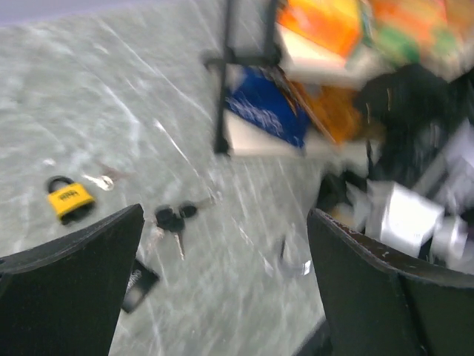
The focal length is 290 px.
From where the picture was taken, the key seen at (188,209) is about 18 in away.
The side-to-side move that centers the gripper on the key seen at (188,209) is 3 in left.
